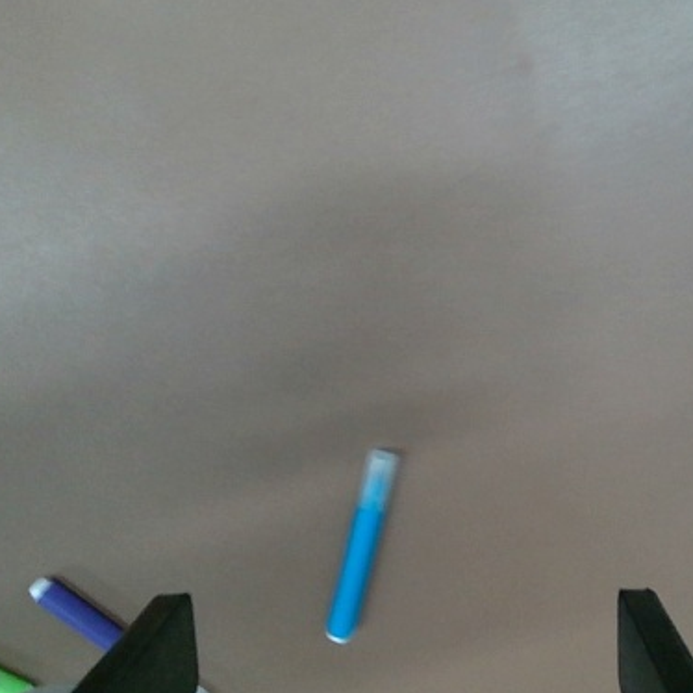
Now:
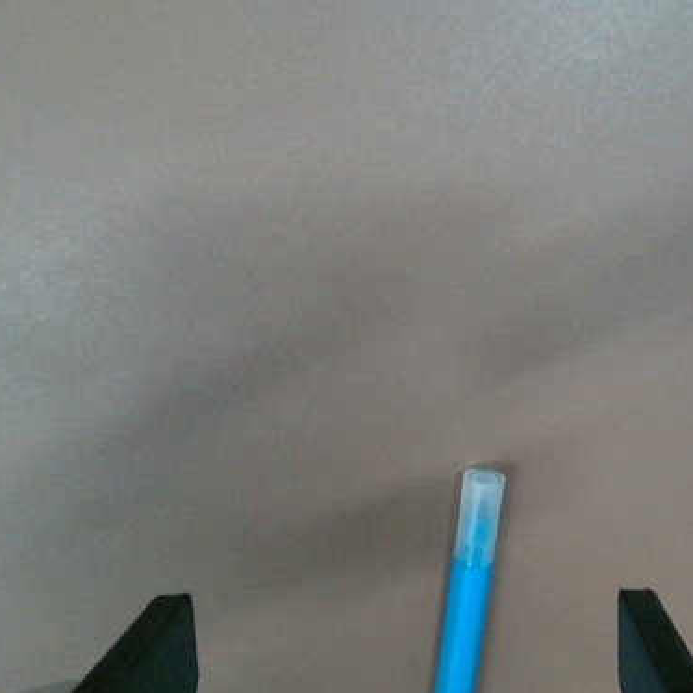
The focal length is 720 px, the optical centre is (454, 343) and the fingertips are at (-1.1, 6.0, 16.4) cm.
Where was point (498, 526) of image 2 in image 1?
[392, 485]
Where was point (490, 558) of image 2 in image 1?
[382, 507]
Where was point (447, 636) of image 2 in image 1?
[347, 552]
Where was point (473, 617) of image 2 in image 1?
[365, 543]
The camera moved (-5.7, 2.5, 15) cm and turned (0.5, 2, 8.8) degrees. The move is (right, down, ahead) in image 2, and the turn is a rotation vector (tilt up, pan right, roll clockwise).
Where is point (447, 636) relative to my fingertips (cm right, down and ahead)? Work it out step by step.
Same point in image 1: (347, 552)
Lens distortion: small
Without the rotation = (347, 552) rotated by (-0.5, -2, -8.8) degrees = (355, 576)
Disparity in x = 355 − 447 = -92 px
Pixels from centre = 355 − 454 = -99 px
Depth = (focal length × move right − pixels from centre × move ahead) / disparity = (720 × (-5.7) − (-99) × 15) / (-92) = (-4104 − (-1485)) / (-92) = -2619 / (-92) = 28.5 cm
Right of the camera = (x − centre x) × depth / focal length = (447 − 454) × 28.5 / 720 = -0.3 cm
Down from the camera = (y − centre y) × depth / focal length = (636 − 343) × 28.5 / 720 = 11.6 cm
Offset = (right, down, depth) − fingertips = (-0.3, 11.6, 28.5) − (-1.1, 6.0, 16.4) = (0.8, 5.6, 12.1) cm
Would closing now pinch that exact spot? no
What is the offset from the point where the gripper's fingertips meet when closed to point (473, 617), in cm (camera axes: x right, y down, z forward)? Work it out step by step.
Same point in image 1: (365, 543)
Lens distortion: small
Without the rotation = (365, 543) rotated by (-0.5, -2, -8.8) degrees = (372, 564)
Disparity in x = 372 − 473 = -101 px
Pixels from centre = 372 − 454 = -82 px
Depth = (focal length × move right − pixels from centre × move ahead) / disparity = (720 × (-5.7) − (-82) × 15) / (-101) = (-4104 − (-1230)) / (-101) = -2874 / (-101) = 28.5 cm
Right of the camera = (x − centre x) × depth / focal length = (473 − 454) × 28.5 / 720 = 0.8 cm
Down from the camera = (y − centre y) × depth / focal length = (617 − 343) × 28.5 / 720 = 10.8 cm
Offset = (right, down, depth) − fingertips = (0.8, 10.8, 28.5) − (-1.1, 6.0, 16.4) = (1.9, 4.8, 12.1) cm
Would closing now pinch that exact spot? no
